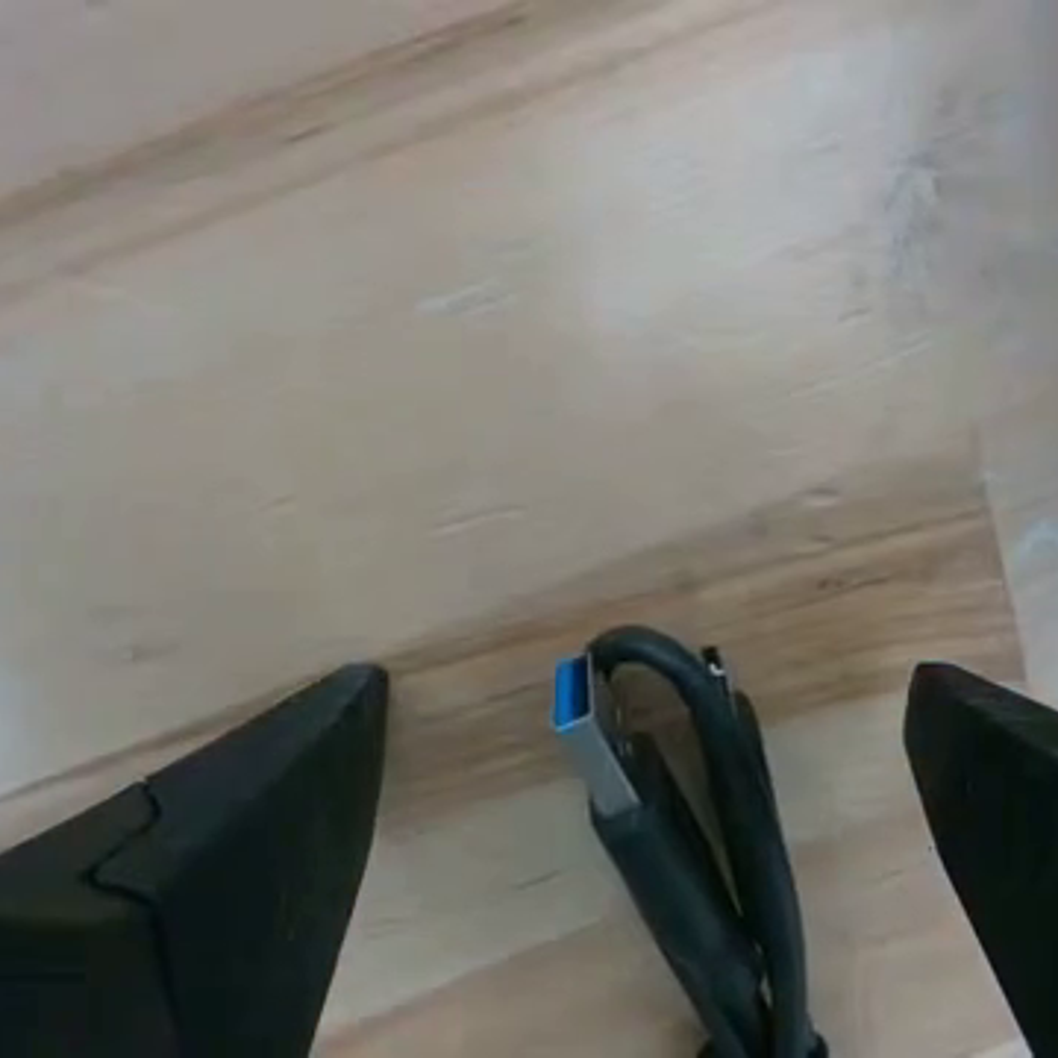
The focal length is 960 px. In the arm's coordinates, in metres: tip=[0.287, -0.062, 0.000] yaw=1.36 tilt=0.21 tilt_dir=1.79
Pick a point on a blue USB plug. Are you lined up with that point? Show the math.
Blue USB plug: pixel (650, 800)
Spot straight below the gripper: (651, 703)
Offset right in the picture ≈ -0.003 m
Offset up in the picture ≈ -0.005 m
Picture right, in the arm's axes = (cos(yaw), sin(yaw)) = (cos(1.36), sin(1.36)) = (0.209, 0.978)
Picture up, in the arm's axes = (-sin(yaw), cos(yaw)) = (-0.978, 0.209)
Move = offset right * picture right + offset up * picture up = -0.003 * (0.209, 0.978) + (-0.005) * (-0.978, 0.209) = (0.004, -0.004) m
New position = tip + move = (0.287, -0.062) + (0.004, -0.004) = (0.291, -0.066) m
Length of the move = sqrt(0.004^2 + (-0.004)^2) = 0.006 m
Lined up (within 0.02 m)? 0.006 < 0.02, so yes
